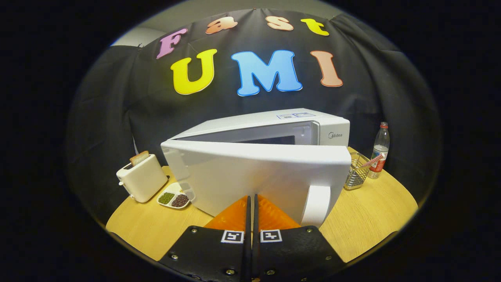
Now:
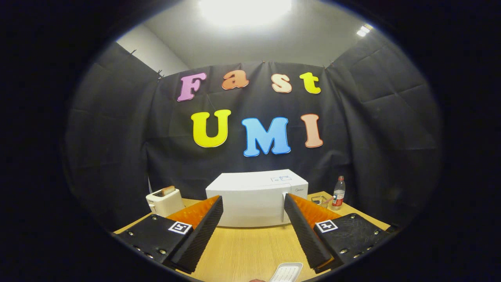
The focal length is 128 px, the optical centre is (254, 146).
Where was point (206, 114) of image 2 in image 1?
[188, 59]
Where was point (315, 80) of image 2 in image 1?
[320, 25]
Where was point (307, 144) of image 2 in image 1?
[323, 82]
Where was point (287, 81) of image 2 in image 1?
[286, 22]
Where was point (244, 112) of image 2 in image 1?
[235, 49]
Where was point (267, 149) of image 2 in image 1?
[270, 85]
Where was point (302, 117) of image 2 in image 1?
[312, 53]
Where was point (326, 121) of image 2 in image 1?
[342, 61]
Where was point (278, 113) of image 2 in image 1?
[279, 47]
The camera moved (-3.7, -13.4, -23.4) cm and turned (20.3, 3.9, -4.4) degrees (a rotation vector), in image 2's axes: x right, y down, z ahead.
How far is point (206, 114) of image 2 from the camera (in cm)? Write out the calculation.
Match in image 1: (188, 59)
Lens distortion: too large to triangulate
Depth: about 90.5 cm
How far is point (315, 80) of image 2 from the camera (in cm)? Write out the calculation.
Match in image 1: (320, 25)
Lens distortion: too large to triangulate
Depth: about 96.2 cm
